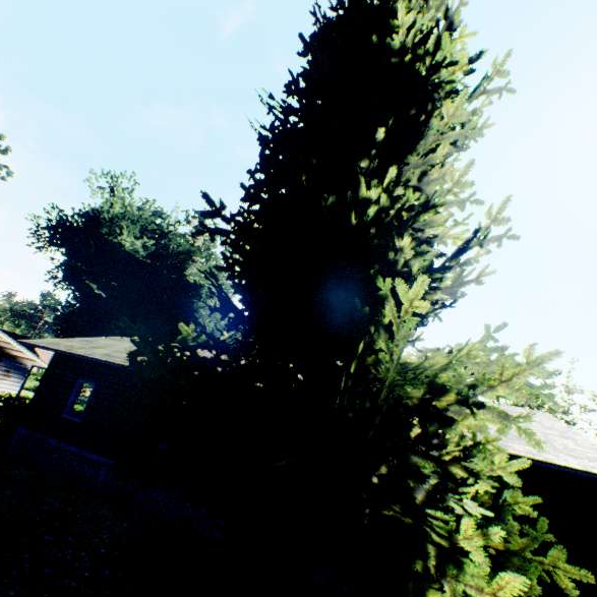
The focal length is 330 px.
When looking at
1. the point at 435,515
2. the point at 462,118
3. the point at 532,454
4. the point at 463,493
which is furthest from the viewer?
the point at 532,454

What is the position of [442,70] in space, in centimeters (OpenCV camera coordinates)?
(371, -588, 872)

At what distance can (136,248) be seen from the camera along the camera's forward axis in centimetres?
2802

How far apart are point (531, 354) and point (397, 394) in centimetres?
297

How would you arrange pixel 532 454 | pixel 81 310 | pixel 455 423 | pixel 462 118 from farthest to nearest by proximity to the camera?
pixel 81 310
pixel 532 454
pixel 462 118
pixel 455 423

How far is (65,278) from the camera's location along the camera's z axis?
2493 cm

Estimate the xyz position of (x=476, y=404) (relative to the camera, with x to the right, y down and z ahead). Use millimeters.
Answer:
(2356, 1410, 4365)

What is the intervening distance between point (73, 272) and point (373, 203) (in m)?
25.0

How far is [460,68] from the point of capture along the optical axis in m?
8.58

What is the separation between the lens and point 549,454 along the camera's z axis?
8.33 m

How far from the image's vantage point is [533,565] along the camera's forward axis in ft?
15.5

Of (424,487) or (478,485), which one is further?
(478,485)

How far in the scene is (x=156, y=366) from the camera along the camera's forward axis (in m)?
4.57

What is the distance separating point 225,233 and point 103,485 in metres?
10.6

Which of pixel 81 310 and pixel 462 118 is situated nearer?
pixel 462 118

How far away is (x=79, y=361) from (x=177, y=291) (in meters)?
18.1

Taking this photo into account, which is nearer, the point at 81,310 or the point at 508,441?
the point at 508,441

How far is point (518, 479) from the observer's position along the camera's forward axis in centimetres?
564

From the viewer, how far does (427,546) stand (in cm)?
446

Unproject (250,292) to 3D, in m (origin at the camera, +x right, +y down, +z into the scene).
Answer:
(-1.18, -0.14, 7.87)

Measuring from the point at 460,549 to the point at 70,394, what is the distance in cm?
1510

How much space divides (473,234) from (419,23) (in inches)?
193

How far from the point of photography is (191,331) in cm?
947
